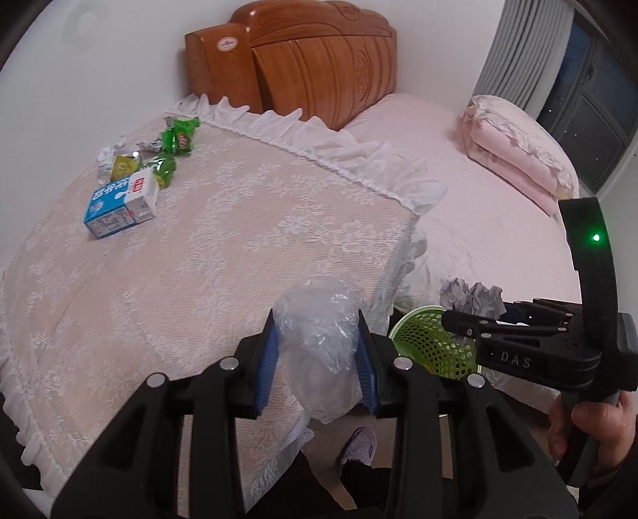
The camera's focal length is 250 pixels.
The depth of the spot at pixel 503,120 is 754 mm.
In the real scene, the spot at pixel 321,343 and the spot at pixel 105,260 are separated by 294 mm, point to point.
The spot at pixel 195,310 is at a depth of 207 mm.
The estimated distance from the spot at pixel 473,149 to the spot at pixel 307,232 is 1191 mm.
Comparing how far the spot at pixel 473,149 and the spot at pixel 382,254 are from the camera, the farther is the spot at pixel 473,149.
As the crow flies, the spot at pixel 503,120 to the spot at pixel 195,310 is 1342 mm.
